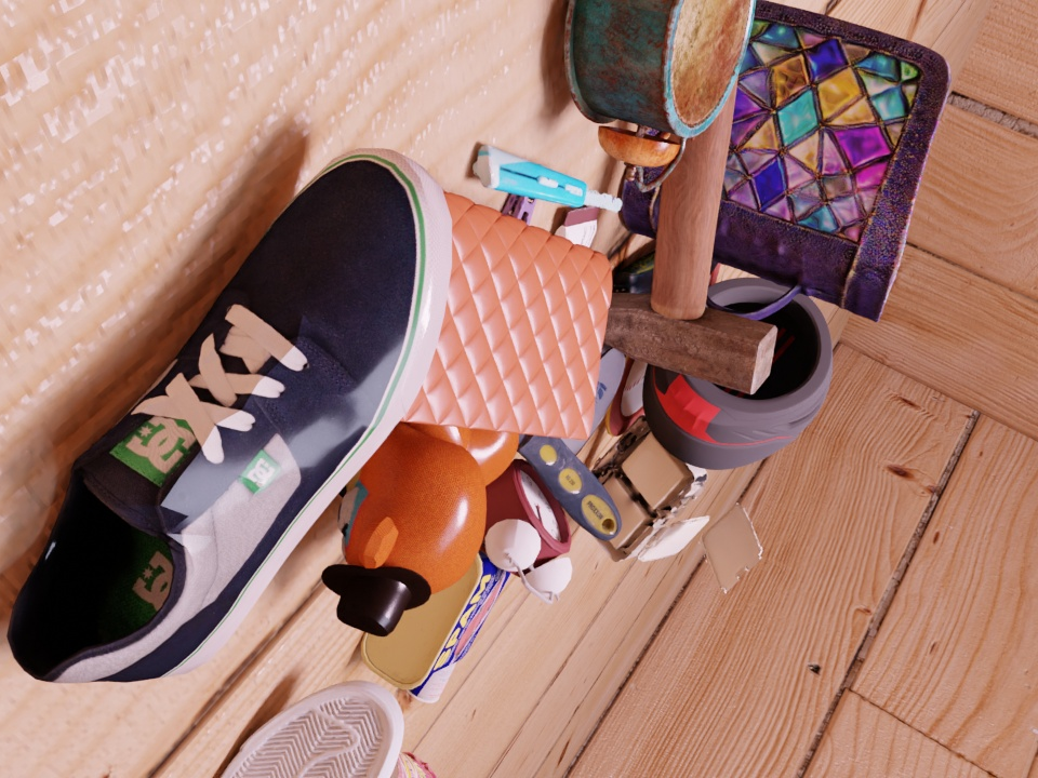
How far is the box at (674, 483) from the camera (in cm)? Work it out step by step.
Edge pixels: (599, 460), (736, 583)
Real size parallel to the image plane: about 19.5 cm
Size in the image = sqrt((736 - 599)^2 + (583 - 460)^2) = 184 px
Focal length: about 990 px
Distance from the camera = focal length * real size / size in the image = 990 * 19.5 / 184 = 104.9 cm
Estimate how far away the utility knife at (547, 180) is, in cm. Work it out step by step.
Edge pixels: (476, 155), (620, 210)
Real size parallel to the image plane: about 9.0 cm
Size in the image = sqrt((620 - 476)^2 + (210 - 155)^2) = 154 px
Distance from the camera = focal length * real size / size in the image = 990 * 9.0 / 154 = 57.9 cm
